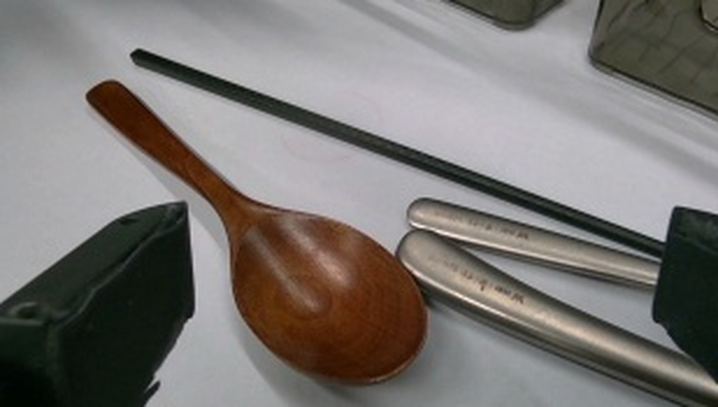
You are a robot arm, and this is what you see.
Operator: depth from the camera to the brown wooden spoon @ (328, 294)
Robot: 0.127 metres
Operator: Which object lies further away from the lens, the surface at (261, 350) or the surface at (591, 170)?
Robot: The surface at (591, 170)
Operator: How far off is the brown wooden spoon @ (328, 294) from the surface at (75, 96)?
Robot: 0.172 metres
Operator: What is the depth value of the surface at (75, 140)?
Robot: 0.209 metres
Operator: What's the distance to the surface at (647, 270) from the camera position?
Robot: 0.138 metres
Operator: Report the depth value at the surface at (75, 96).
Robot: 0.228 metres
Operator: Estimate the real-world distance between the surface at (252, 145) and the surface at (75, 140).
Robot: 0.077 metres
